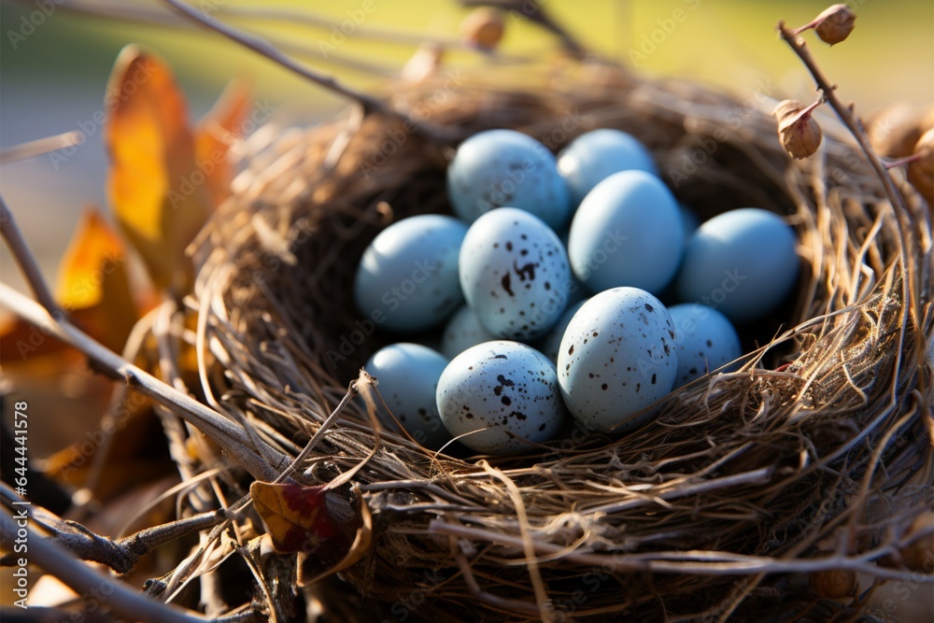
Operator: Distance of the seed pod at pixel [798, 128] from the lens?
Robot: 0.183 metres
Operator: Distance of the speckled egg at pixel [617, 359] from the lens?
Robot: 0.205 metres
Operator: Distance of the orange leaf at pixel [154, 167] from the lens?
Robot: 0.262 metres
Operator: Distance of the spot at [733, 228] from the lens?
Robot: 0.244 metres
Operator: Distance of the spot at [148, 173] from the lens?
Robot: 0.262 metres
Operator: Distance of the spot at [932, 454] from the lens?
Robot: 0.189 metres
